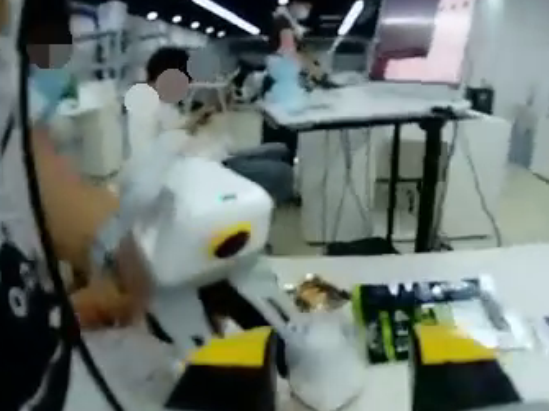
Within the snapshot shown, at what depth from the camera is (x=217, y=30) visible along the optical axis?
16.127 ft

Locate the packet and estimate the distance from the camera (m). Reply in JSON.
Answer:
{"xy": [421, 313], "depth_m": 0.297}

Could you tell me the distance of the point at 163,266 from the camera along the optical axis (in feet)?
0.56

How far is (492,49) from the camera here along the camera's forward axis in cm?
329.3

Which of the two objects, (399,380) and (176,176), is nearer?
(176,176)

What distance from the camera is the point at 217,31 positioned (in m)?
4.92

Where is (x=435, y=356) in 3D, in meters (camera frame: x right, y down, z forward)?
(0.043, 0.044, 0.083)

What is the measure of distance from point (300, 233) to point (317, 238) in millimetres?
174

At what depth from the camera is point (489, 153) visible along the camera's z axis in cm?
164.2

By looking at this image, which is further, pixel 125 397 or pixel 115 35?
pixel 115 35

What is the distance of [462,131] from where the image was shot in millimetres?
1623

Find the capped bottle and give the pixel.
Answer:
[320,375]

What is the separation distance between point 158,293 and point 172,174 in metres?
0.07

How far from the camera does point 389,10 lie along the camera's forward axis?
23.45 inches

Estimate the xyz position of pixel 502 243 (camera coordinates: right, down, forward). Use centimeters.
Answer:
(135.2, 25.7, 172.6)

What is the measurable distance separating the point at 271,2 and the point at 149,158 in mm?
5508

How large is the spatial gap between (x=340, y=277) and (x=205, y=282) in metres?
0.22

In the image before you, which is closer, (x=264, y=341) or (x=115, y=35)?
(x=264, y=341)

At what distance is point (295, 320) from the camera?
8.34 inches
